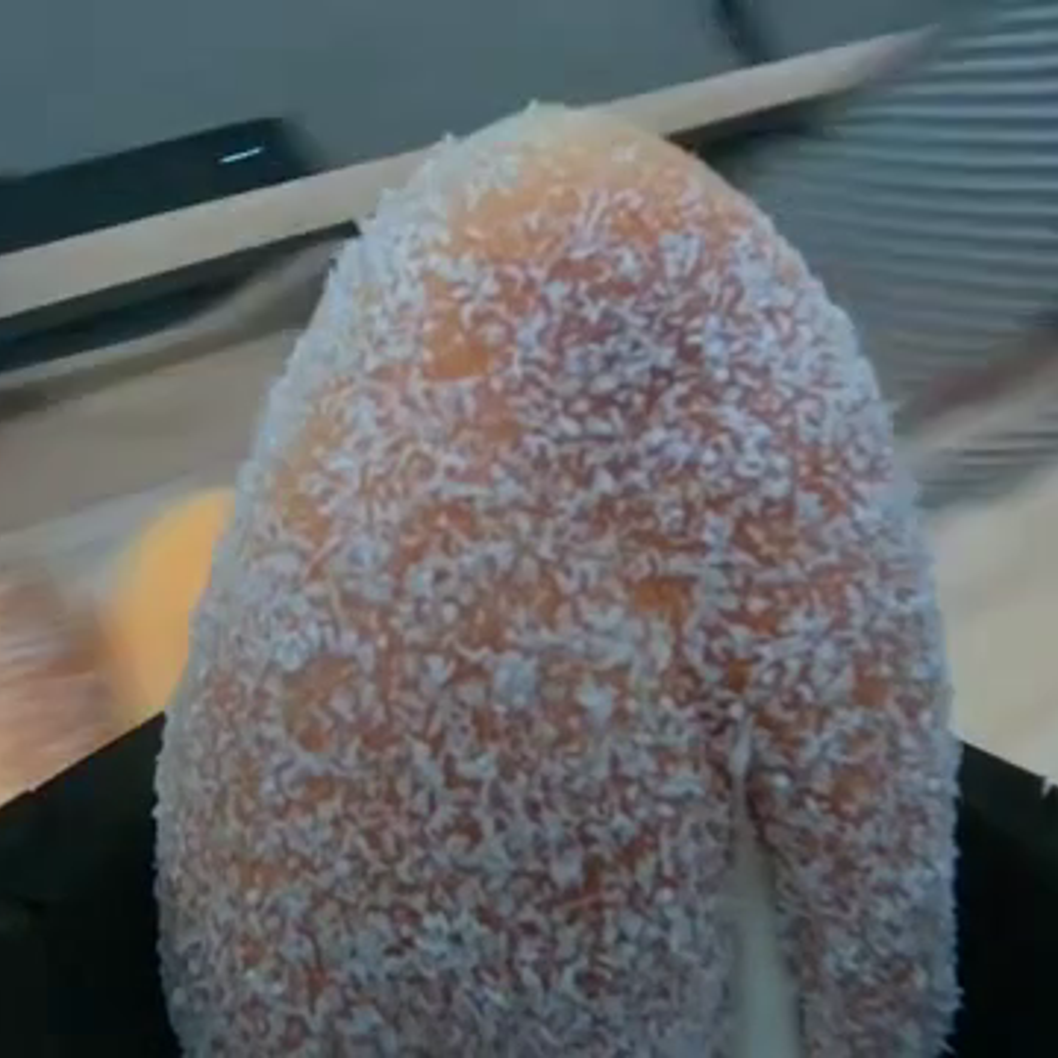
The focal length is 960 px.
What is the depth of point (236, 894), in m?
0.066
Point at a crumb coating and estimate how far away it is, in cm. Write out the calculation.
Position in the image: (556, 559)
Edge pixels: (213, 581), (927, 581)
Apparent span = 927 - 213 = 714 px
True span ~ 5.1 cm
Distance from the camera = focal length * true span / apparent span = 960 * 5.1 / 714 = 6.9 cm
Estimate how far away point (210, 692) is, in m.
0.069
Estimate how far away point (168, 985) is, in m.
0.071
